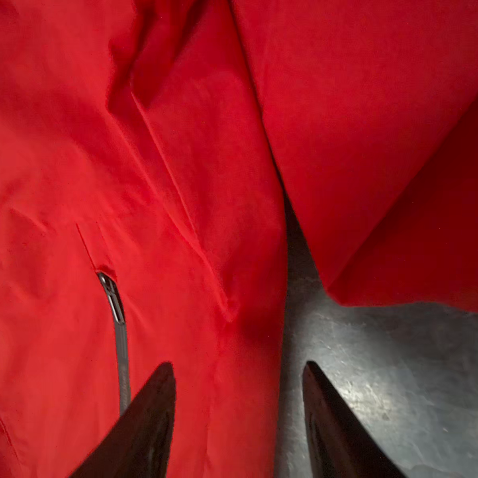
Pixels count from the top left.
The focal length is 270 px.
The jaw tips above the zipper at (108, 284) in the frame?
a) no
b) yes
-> a
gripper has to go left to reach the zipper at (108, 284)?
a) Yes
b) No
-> a
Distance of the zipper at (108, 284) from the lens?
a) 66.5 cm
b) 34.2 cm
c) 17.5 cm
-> c
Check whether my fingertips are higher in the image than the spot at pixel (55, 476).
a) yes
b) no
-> a
